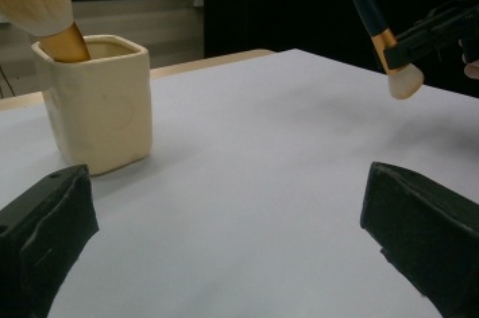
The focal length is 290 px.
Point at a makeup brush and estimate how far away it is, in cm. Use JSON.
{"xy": [39, 12], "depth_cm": 17.5}
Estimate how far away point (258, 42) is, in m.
1.488
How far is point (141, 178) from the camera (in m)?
0.279
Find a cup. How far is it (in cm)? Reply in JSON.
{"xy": [96, 90], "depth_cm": 23.0}
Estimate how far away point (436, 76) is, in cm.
85.6
